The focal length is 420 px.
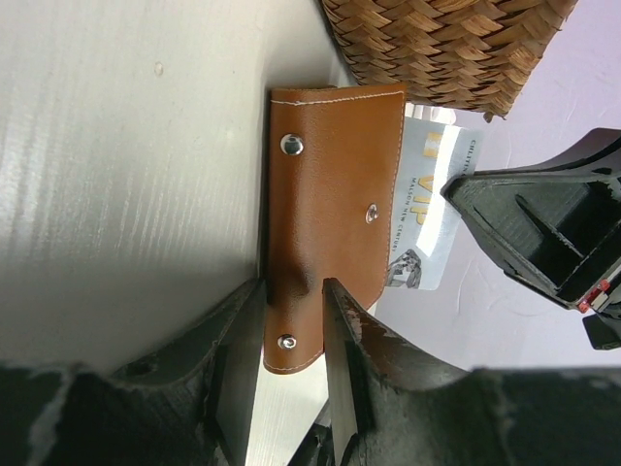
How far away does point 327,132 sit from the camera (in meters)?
0.137

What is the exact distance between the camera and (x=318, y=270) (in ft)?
0.510

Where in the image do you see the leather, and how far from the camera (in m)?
[330, 195], 0.147 m

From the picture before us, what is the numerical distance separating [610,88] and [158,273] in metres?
0.812

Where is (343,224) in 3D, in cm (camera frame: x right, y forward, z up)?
(1.2, 15.8, 0.3)

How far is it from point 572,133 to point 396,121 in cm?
67.0

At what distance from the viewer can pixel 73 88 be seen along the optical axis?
61 millimetres

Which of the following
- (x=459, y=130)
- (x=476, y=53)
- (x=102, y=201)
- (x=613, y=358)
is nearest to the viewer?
(x=102, y=201)

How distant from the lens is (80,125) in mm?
64

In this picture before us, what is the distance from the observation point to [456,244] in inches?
29.42

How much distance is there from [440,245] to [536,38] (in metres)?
0.107

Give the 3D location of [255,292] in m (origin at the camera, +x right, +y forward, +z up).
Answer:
(-0.017, 0.131, -0.019)

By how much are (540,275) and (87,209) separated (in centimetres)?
22.1

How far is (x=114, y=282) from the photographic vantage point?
0.079 m

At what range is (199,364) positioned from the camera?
0.075 meters

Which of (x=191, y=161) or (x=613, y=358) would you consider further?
(x=613, y=358)

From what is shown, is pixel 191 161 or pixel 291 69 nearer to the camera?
pixel 191 161

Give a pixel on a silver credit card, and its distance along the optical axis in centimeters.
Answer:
(438,204), 21.4 centimeters

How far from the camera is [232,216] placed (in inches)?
4.74
